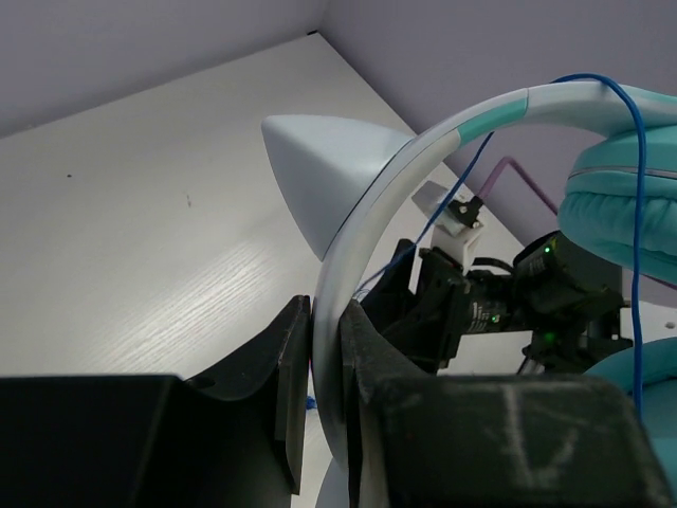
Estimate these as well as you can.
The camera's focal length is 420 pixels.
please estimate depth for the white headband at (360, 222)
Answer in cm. 12 centimetres.
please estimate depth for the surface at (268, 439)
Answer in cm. 7 centimetres.
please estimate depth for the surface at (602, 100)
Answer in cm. 12 centimetres.
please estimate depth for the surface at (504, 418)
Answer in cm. 3 centimetres.
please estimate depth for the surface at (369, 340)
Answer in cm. 10 centimetres.
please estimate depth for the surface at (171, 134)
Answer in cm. 60 centimetres.
